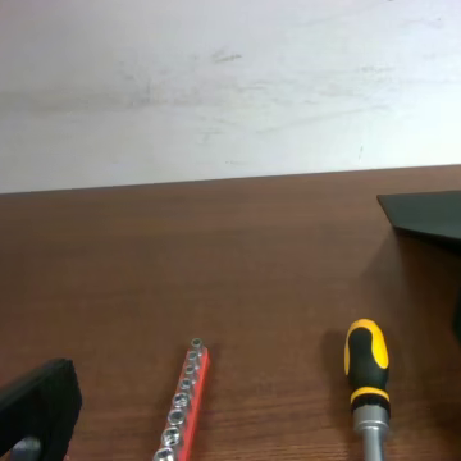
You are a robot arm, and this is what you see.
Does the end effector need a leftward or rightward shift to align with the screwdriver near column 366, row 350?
Right.
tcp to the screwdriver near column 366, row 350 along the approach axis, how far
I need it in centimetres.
Approx. 15.1 centimetres.
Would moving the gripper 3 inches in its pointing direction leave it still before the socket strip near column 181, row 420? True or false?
True.
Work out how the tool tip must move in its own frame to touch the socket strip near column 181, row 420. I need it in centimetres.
Left 5.9 centimetres / down 14.4 centimetres / forward 10.7 centimetres.
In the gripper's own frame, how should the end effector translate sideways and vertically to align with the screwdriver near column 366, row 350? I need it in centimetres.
Right 6.2 centimetres / down 12.8 centimetres.
